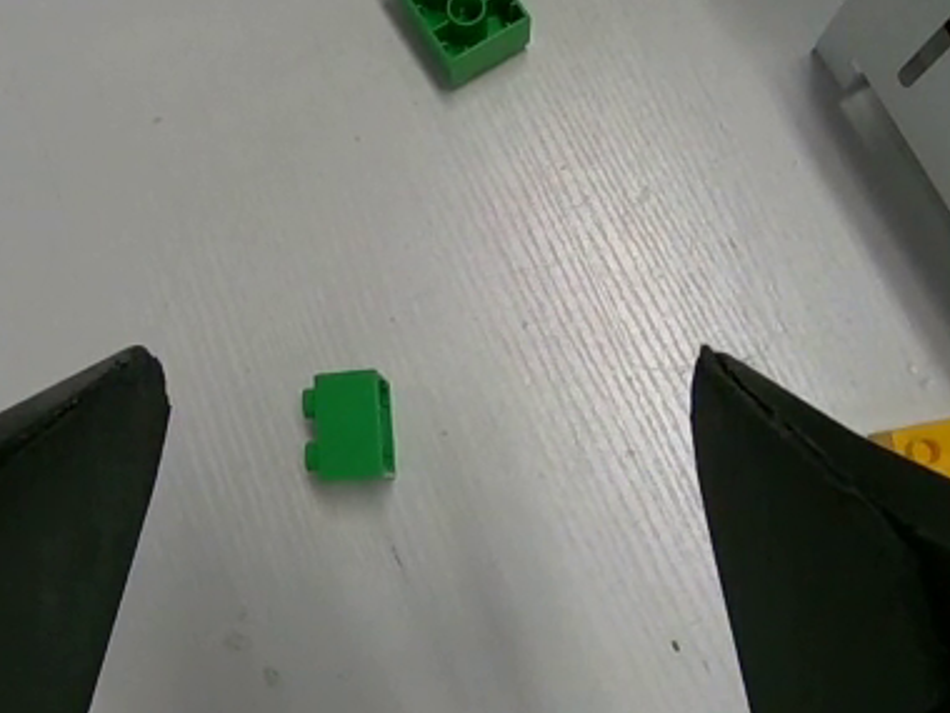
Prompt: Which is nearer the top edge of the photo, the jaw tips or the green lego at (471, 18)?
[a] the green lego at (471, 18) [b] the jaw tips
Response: [a]

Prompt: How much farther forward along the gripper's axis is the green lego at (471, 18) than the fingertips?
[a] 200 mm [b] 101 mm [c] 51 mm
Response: [a]

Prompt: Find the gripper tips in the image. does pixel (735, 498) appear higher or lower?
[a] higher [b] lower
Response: [b]

